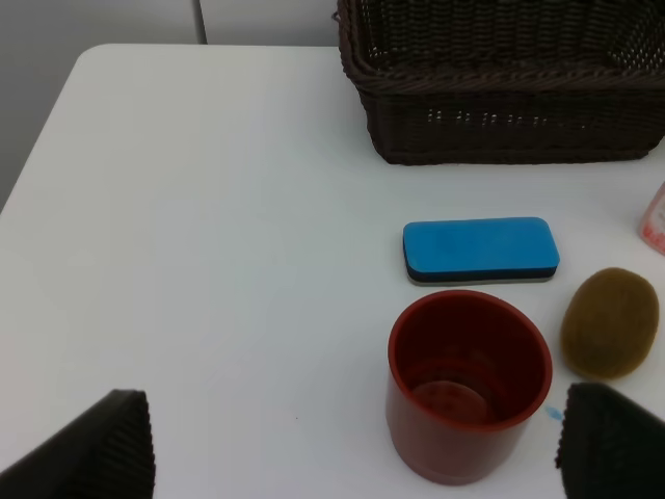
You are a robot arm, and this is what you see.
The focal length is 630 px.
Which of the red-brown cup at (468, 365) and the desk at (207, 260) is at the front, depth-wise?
The red-brown cup.
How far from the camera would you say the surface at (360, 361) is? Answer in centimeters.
44 centimeters or so.
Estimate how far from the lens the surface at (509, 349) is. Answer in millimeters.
Its depth is about 374 millimeters.
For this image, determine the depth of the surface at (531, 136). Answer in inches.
It's about 21 inches away.
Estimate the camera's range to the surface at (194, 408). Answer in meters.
The surface at (194, 408) sits about 0.41 meters away.
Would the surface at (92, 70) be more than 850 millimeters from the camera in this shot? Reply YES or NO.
NO
